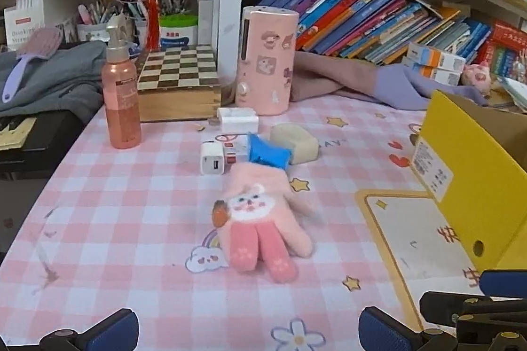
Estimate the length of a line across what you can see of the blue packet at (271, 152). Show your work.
Real span: about 5.1 cm
Edges: (247, 147), (290, 157)
Span in the image = sqrt((290 - 247)^2 + (157 - 147)^2) = 44 px
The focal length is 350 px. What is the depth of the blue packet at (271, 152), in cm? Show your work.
Depth = focal length * real span / span in the image = 350 * 5.1 / 44 = 40.6 cm
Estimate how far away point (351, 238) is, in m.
0.339
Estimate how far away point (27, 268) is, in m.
0.274
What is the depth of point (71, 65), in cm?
48.0
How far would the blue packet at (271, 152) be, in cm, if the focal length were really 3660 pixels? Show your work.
Depth = focal length * real span / span in the image = 3660 * 5.1 / 44 = 424.2 cm
